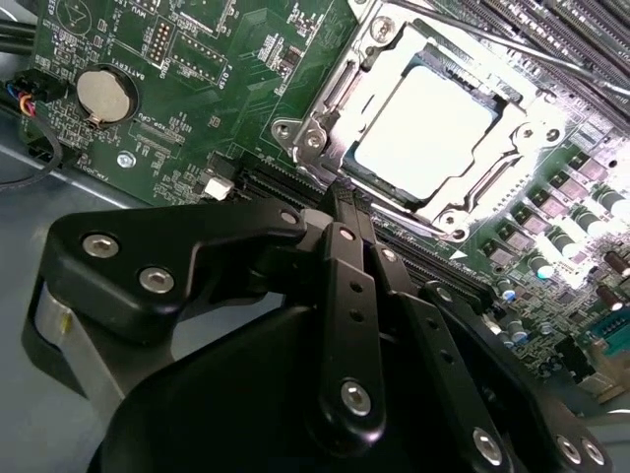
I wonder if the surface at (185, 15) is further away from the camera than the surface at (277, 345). yes
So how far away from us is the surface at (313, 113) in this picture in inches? 5.9 inches
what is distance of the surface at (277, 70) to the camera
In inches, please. 5.8 inches
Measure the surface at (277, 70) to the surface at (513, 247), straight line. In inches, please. 5.2 inches
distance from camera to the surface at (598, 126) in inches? 6.1 inches
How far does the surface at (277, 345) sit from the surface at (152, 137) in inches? 4.8 inches
